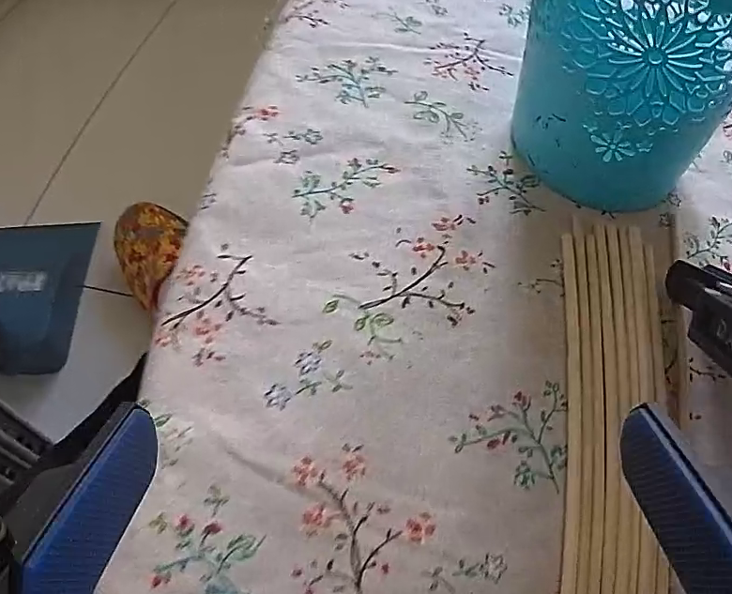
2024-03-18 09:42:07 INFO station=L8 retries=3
Where along the depth axis is the patterned slipper at [146, 251], counting from the camera, in cm?
69.1 centimetres

Is the upright turquoise cut-out basket at [653, 31] more remote from the camera than the floral tablecloth at [353, 294]?
no

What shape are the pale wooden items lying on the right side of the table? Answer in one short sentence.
They are long, thin and straight, like sticks.

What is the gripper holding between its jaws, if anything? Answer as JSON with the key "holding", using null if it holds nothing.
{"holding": null}

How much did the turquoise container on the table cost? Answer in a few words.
Can't tell from the photo.

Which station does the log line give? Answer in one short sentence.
The log line gives the station as L8.

